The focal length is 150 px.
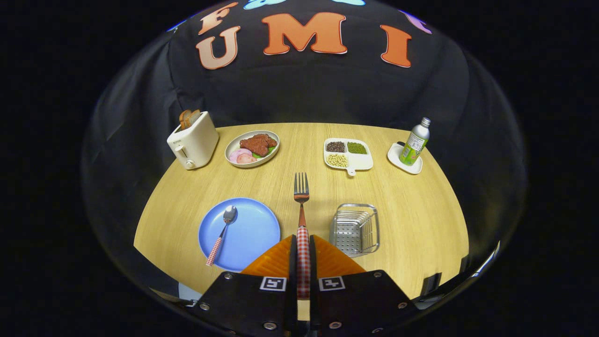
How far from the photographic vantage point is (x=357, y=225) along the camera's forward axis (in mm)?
303

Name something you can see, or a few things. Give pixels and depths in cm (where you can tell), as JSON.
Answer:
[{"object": "wire cutlery holder", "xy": [354, 229]}, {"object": "toaster", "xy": [193, 142], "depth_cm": 40.0}, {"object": "bottle", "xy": [414, 142], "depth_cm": 35.4}, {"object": "blue plate", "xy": [248, 234], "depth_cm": 30.8}, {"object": "wooden table", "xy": [421, 224], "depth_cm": 28.3}, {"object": "spoon", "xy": [222, 231], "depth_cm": 29.6}]

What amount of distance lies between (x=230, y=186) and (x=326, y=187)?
28.0 centimetres

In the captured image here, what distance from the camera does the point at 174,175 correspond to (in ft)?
1.53

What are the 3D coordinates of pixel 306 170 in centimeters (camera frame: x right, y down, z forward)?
(0.6, -1.6, 45.4)

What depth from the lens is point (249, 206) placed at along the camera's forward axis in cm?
35.6

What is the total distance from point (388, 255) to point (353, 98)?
2.287 ft

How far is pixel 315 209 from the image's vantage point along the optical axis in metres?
0.35

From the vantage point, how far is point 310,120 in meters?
0.72

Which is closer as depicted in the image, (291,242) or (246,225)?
(291,242)

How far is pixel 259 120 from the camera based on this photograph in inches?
29.87

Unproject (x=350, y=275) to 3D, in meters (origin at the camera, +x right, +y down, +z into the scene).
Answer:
(0.025, 0.064, 0.064)

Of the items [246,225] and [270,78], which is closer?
[246,225]

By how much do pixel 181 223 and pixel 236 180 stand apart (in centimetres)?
23.9

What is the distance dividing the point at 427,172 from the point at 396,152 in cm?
14.4

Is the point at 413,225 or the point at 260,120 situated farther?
the point at 260,120

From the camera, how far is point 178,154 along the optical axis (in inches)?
15.77

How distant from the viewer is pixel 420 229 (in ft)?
0.90
